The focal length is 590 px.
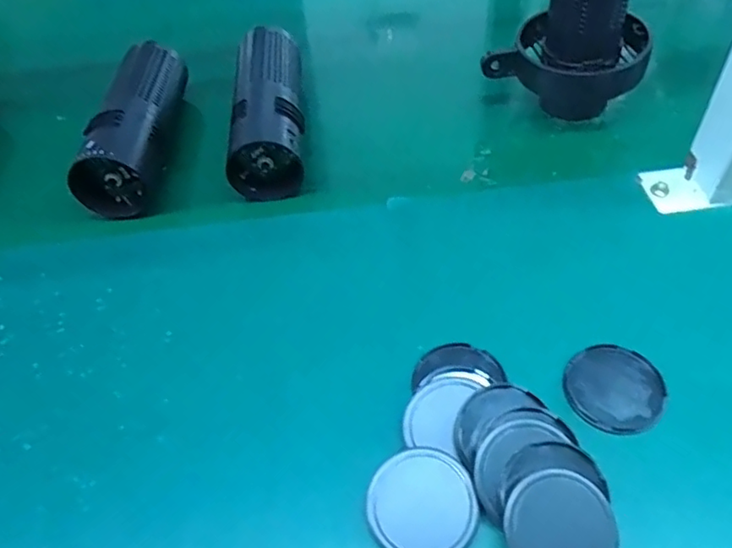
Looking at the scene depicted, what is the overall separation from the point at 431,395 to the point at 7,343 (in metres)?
0.26

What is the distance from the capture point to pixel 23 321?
373mm

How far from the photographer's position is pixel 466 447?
0.29m

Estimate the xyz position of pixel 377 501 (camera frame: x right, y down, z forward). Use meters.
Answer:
(0.005, 0.107, 0.280)

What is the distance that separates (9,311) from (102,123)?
5.90 inches

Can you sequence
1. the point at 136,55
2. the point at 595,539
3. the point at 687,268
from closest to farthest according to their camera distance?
the point at 595,539, the point at 687,268, the point at 136,55

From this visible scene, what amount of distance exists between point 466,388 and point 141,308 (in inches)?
8.38

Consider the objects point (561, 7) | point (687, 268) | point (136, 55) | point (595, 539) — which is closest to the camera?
point (595, 539)

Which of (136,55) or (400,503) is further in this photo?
(136,55)

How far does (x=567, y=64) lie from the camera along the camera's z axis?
43.5cm

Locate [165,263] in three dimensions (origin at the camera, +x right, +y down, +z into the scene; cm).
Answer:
(-13.5, -0.7, 40.3)

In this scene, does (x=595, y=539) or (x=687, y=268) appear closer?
(x=595, y=539)

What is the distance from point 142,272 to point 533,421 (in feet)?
0.87

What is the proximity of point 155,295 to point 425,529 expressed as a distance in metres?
0.22

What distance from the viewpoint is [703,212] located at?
392 millimetres

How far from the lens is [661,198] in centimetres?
40.0

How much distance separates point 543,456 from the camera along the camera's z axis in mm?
278

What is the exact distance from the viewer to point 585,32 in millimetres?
421

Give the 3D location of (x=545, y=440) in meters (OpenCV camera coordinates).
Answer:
(0.085, 0.079, 0.282)

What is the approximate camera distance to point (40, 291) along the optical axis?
396 millimetres

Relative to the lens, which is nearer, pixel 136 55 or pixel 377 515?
pixel 377 515

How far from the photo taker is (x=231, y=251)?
39.6 cm
